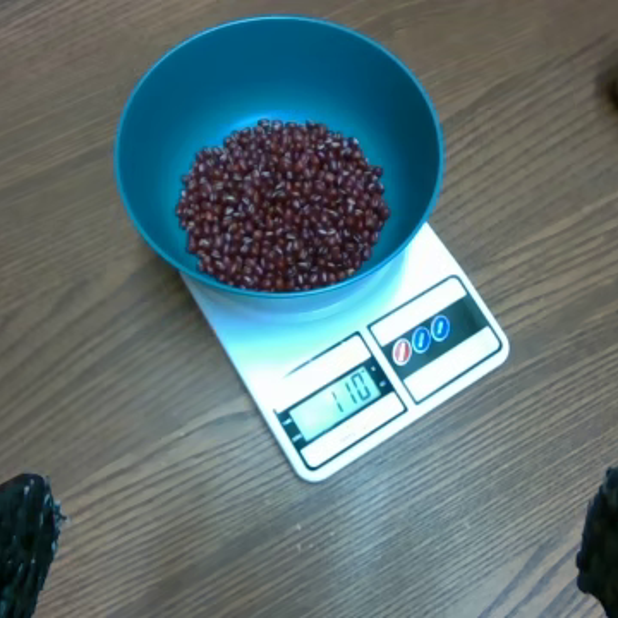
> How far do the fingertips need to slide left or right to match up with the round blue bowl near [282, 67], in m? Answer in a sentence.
Laterally, the round blue bowl near [282, 67] lies away from the gripper tips by 0.028 meters to the left.
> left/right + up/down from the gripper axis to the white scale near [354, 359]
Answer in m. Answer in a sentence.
The sideways and vertical offset from the gripper's axis to the white scale near [354, 359] is 0.015 meters to the right and 0.101 meters down.
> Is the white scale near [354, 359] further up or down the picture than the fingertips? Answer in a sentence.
In the picture, the white scale near [354, 359] appears further up.
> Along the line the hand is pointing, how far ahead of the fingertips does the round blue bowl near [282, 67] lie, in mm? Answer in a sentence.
Looking down the gripper's axis, the fingertips are behind the round blue bowl near [282, 67] by 294 millimeters.
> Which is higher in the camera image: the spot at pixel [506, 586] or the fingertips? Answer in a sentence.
In the camera image, the fingertips appear higher than the spot at pixel [506, 586].
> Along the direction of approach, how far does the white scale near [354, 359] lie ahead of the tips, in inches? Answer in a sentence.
The remaining forward travel before the fingers are even with the white scale near [354, 359] is 8.5 inches.
